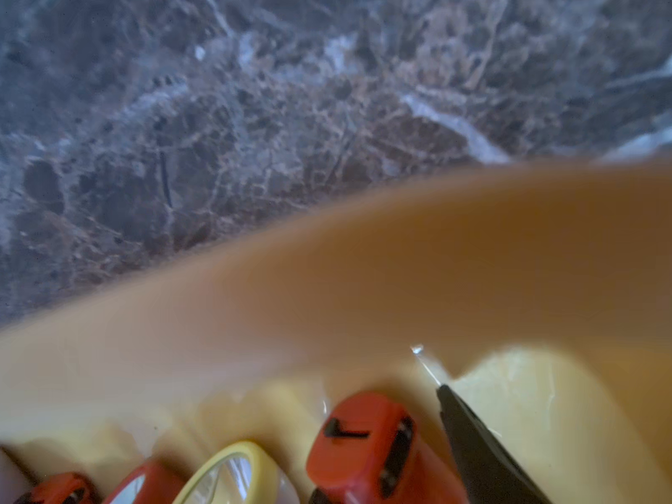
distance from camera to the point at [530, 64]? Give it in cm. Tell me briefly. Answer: From where the picture was taken, the point at [530, 64] is about 7.0 cm away.
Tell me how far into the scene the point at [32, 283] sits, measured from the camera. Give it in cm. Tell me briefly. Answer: From where the picture was taken, the point at [32, 283] is about 14.8 cm away.
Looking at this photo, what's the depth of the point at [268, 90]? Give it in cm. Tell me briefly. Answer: From the viewpoint of this photo, the point at [268, 90] is 9.2 cm away.
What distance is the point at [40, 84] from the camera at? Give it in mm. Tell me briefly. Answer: The point at [40, 84] has a depth from the camera of 117 mm.
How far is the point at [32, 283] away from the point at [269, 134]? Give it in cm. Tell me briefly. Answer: The distance of the point at [32, 283] from the point at [269, 134] is about 14.5 cm.
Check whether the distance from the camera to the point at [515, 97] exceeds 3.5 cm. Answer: Yes
